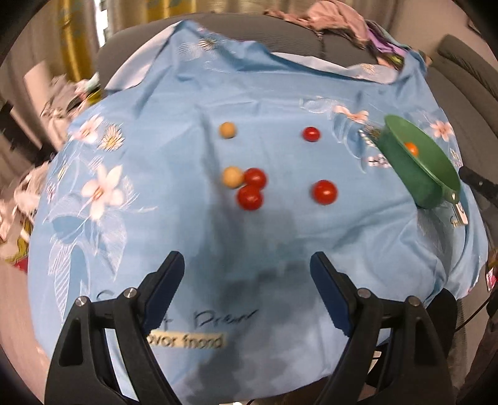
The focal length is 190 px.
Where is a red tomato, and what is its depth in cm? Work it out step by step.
Position in the image: (249, 197)
Endpoints: (244, 186), (255, 209)
Apparent size = √((255 - 244)² + (209 - 186)²) = 25 px
Actual size ≈ 2.8 cm
Distance = focal length · actual size / apparent size = 190 · 2.8 / 25 = 21.3 cm
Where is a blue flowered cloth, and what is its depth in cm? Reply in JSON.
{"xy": [135, 189], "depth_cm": 21.6}
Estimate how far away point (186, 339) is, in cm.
13.1
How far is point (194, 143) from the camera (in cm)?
23.5
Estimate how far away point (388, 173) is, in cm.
23.5
